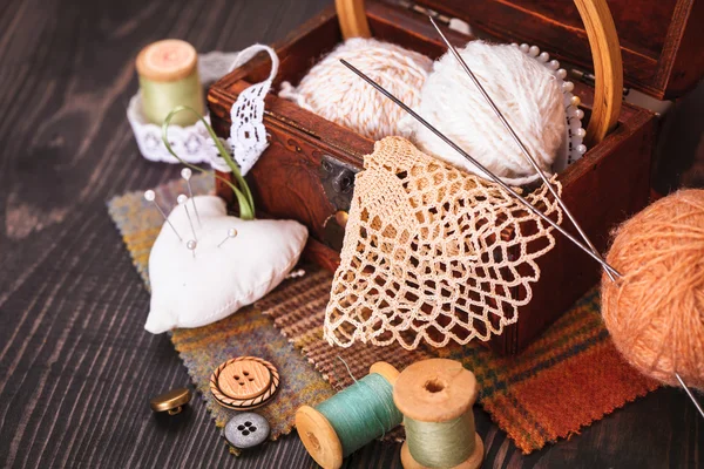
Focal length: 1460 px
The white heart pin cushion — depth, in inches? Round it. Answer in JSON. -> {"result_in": 29}
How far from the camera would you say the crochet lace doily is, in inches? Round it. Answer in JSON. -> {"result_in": 26}
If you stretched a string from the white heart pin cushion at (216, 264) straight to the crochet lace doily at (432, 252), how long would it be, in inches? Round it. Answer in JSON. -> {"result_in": 5}
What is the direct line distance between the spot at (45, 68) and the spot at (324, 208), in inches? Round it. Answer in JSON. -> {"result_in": 11}
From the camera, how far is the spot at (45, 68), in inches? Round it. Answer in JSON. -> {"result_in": 37}
